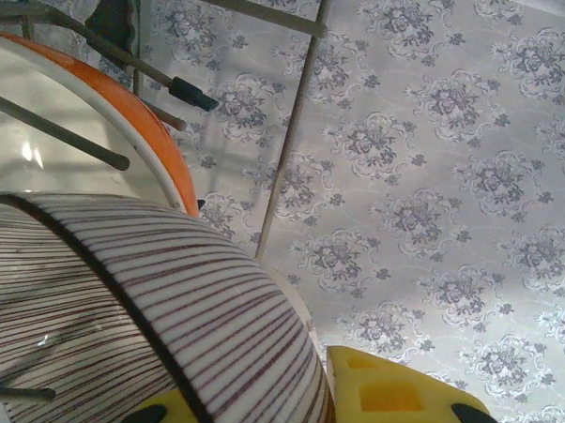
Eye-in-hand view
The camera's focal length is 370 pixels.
* **the brown-striped white bowl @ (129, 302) vertical misalignment, end effector frame:** Up by 0.04m
* **left or right from the gripper to the brown-striped white bowl:** Left
